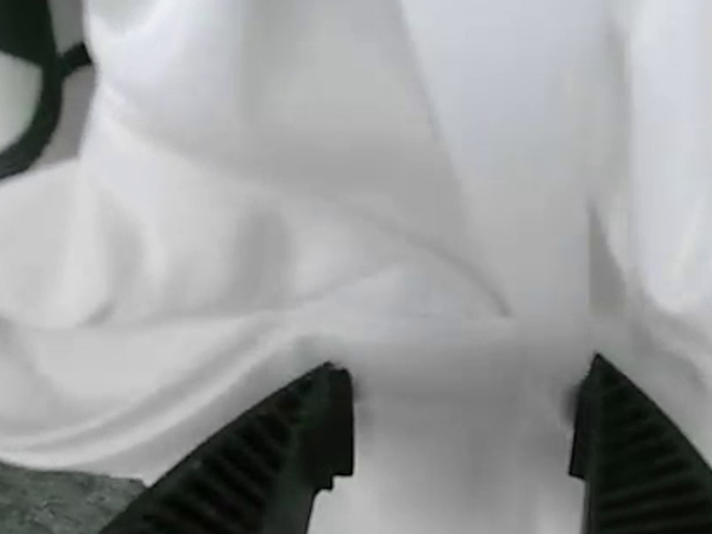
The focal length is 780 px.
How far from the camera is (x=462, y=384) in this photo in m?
0.129

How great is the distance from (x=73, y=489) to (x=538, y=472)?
0.302ft

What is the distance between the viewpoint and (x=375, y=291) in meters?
0.123

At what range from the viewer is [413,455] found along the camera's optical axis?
0.138 meters

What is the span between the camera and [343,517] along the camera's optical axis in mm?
148

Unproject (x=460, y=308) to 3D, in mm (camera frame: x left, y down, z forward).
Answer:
(-16, 7, 123)

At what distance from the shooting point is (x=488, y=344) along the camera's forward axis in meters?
0.125

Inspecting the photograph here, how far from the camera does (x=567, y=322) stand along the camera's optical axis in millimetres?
121

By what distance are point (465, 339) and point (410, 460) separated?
28 millimetres

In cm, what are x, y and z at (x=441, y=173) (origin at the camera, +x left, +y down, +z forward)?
(-1.2, -1.3, 11.0)

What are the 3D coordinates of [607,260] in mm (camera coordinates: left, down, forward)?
(-37, -1, 115)

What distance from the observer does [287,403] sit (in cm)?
12.0

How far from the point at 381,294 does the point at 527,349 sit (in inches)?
0.99

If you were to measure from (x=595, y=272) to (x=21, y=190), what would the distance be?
8.6 centimetres

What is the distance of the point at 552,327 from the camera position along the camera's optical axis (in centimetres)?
12.2

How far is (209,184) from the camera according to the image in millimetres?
112

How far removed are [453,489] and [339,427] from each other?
3.0 cm

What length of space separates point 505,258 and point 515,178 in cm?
1.3
